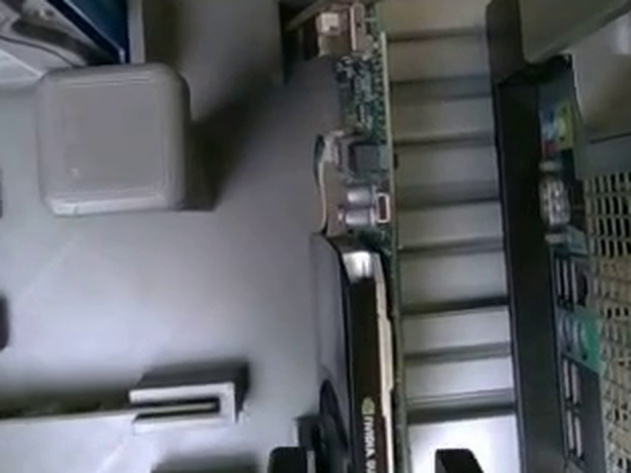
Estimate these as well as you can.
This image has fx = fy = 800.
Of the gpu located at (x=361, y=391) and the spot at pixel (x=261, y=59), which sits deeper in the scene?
That would be the spot at pixel (x=261, y=59).
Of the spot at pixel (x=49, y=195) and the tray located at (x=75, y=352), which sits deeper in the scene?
That would be the tray located at (x=75, y=352).
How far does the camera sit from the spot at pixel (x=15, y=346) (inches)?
It's roughly 11.4 in from the lens.
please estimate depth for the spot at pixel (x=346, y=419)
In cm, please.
22.3 cm from the camera.
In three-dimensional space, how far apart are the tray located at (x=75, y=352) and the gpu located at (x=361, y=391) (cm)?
About 12.2 cm, straight-line.
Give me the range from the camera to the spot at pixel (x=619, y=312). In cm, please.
Its depth is about 22.5 cm.
